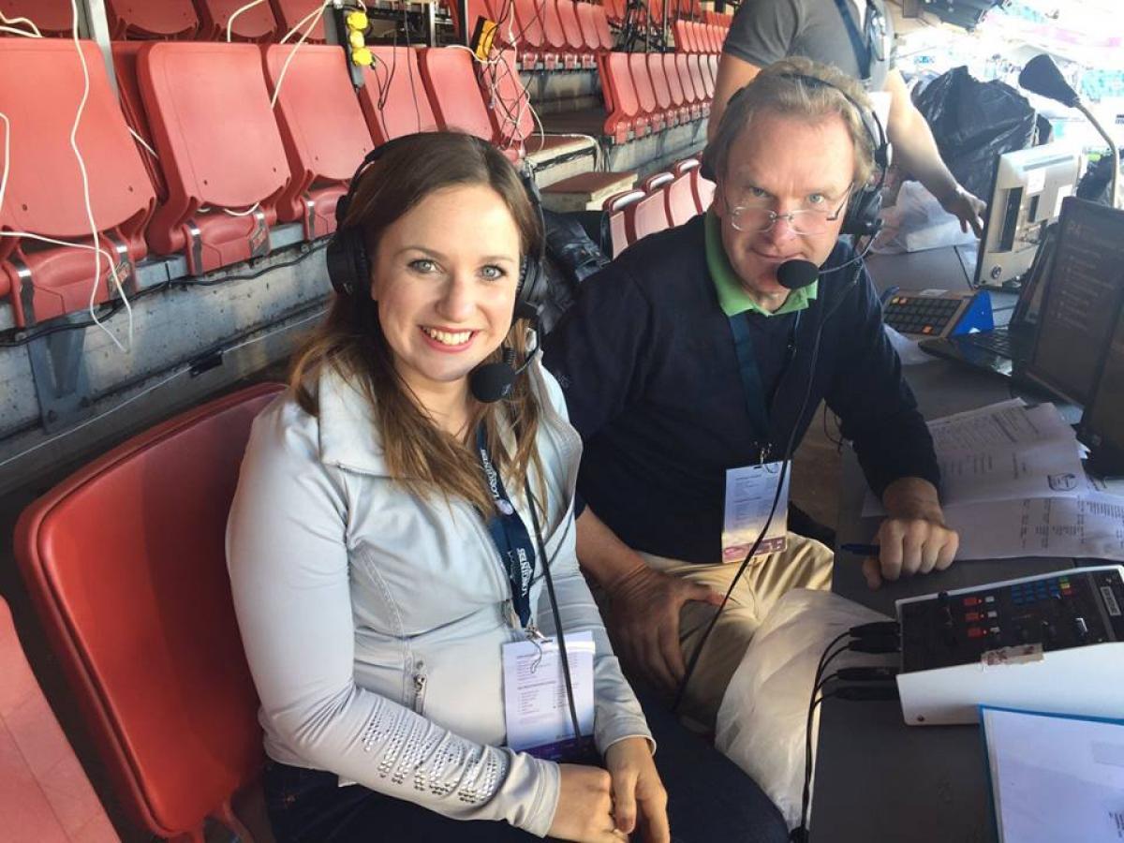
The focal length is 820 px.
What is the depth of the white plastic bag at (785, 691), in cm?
100.7
